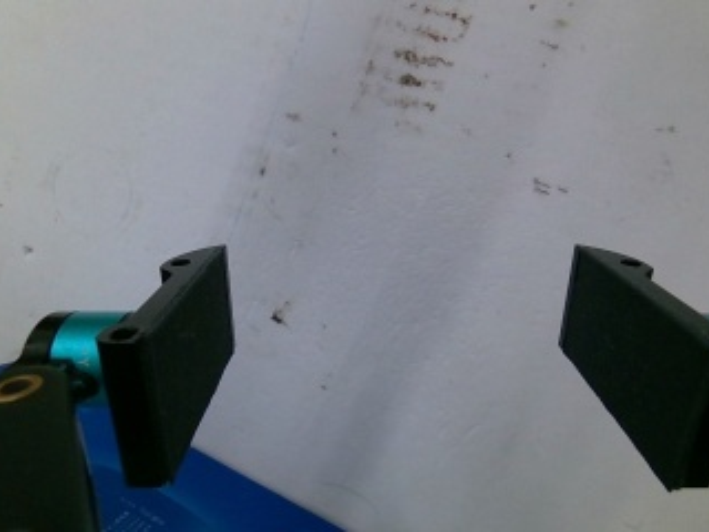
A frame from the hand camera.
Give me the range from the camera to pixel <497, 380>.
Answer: ~23.5 centimetres
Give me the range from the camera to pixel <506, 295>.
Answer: ~23.2 centimetres
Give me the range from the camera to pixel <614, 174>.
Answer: ~22.1 centimetres
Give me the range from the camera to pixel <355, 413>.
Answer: ~24.8 centimetres
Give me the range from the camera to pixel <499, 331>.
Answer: ~23.3 centimetres
